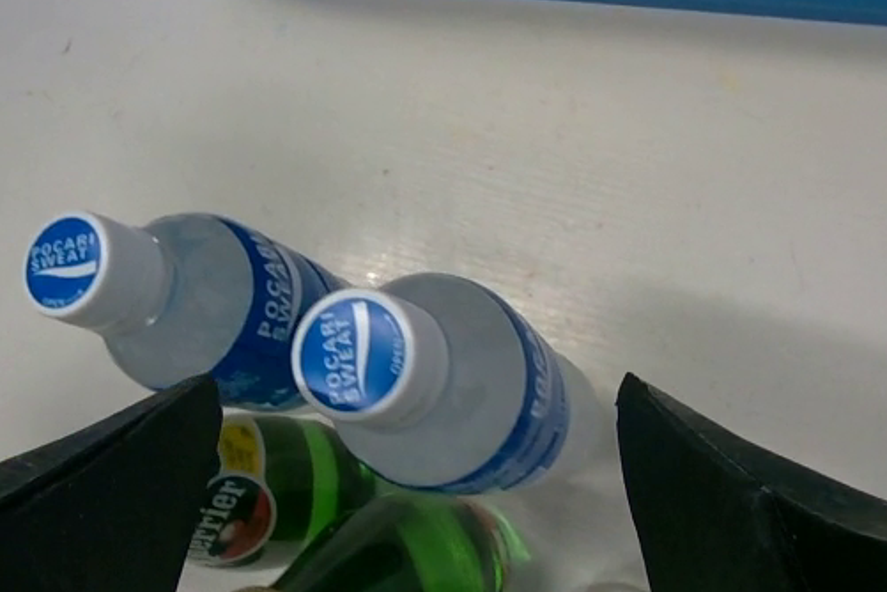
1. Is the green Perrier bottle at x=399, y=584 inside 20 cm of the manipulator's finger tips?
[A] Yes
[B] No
A
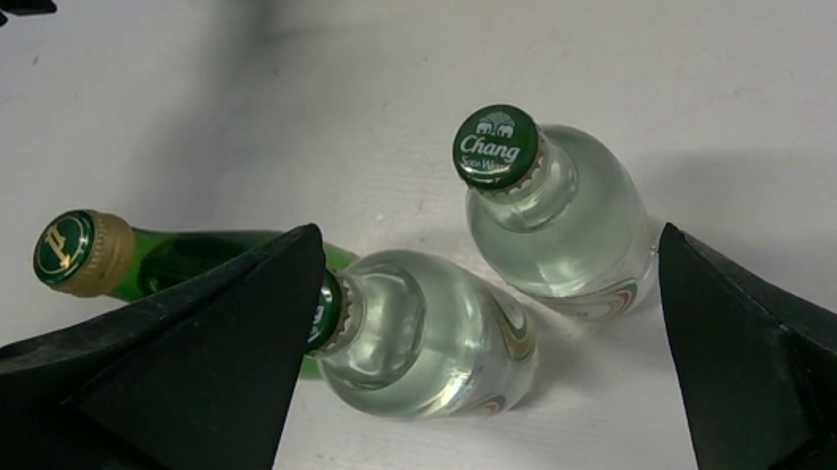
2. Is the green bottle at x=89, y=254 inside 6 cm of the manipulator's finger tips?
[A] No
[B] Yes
A
